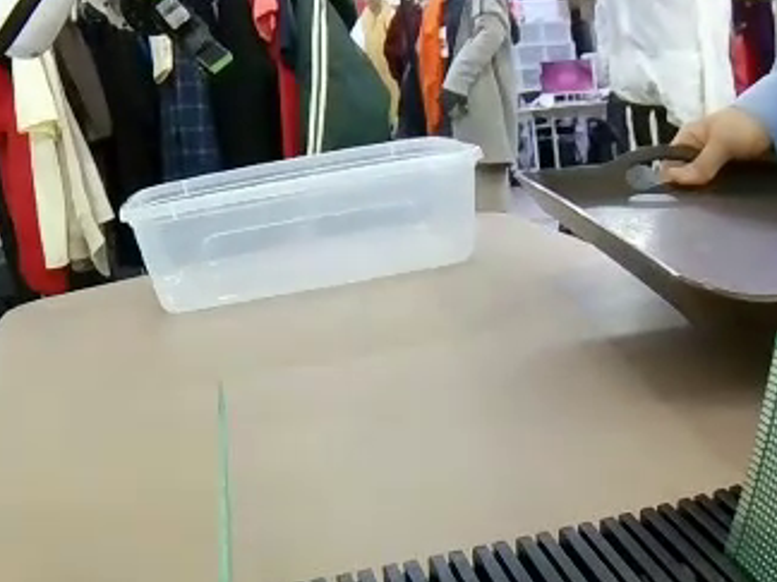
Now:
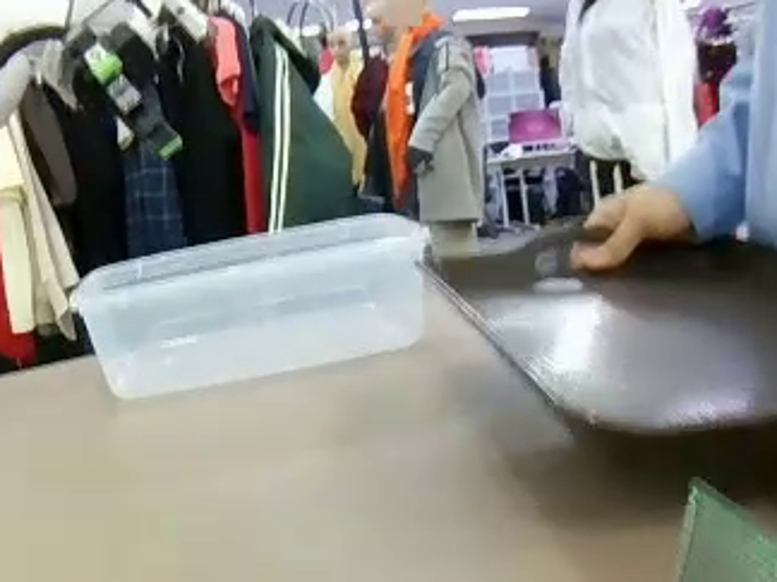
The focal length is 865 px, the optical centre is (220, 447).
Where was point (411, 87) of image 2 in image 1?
[445, 31]
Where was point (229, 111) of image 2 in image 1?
[265, 46]
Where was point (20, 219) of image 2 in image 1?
[54, 154]
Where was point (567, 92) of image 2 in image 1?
[602, 38]
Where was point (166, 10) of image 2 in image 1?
out of view
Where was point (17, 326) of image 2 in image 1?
[51, 262]
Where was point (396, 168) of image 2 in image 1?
[430, 111]
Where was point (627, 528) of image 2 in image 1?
[692, 415]
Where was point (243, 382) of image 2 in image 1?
[294, 293]
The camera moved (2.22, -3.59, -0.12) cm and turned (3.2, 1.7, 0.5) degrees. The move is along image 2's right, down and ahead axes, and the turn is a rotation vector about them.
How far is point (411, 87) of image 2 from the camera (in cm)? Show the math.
Same point in image 1: (445, 31)
Lens distortion: too large to triangulate
Depth by eye ≈ 319.8 cm
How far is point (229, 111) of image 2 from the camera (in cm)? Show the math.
Same point in image 1: (265, 46)
Lens distortion: too large to triangulate
Depth by eye ≈ 183.6 cm
